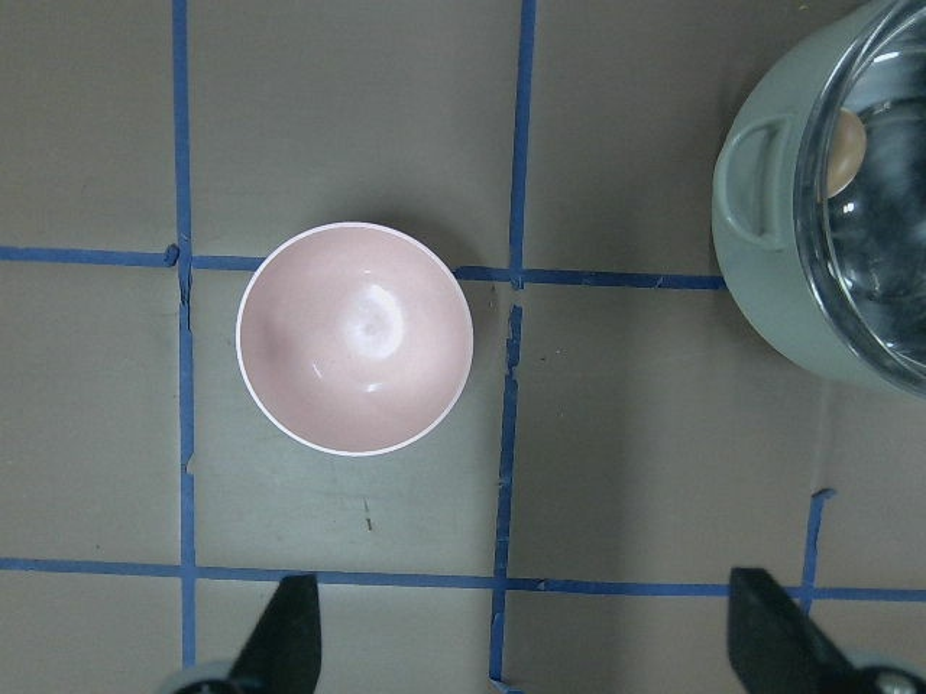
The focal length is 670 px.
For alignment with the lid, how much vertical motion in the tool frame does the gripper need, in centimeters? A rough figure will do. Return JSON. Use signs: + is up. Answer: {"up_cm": 14}
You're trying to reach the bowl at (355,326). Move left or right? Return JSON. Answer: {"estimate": "left"}
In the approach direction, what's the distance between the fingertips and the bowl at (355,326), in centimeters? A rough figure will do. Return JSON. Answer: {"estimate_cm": 33}
